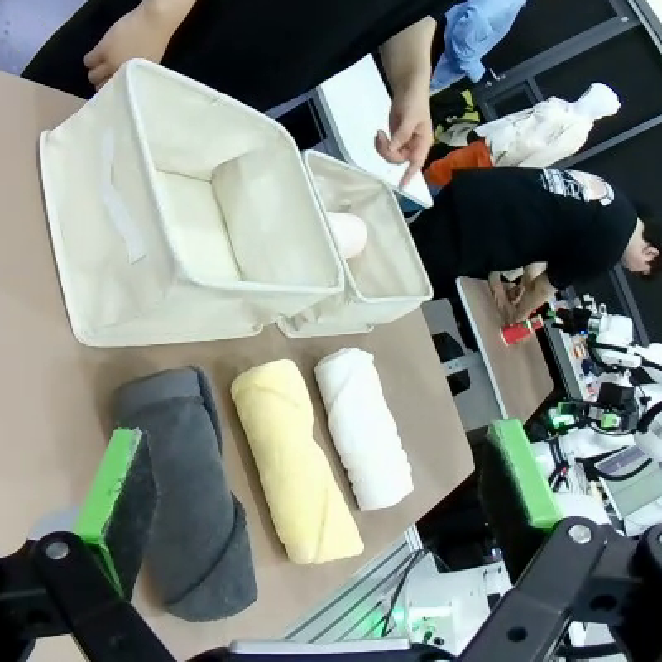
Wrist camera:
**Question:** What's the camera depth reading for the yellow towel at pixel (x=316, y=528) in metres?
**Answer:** 0.563

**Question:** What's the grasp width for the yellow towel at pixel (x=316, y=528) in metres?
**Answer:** 0.068

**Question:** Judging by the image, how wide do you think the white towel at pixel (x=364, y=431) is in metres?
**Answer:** 0.081

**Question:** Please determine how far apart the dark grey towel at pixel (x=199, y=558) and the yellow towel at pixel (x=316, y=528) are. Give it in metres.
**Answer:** 0.175

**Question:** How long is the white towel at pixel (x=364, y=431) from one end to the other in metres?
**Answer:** 0.210

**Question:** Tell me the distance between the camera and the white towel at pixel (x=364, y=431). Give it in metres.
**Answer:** 0.735

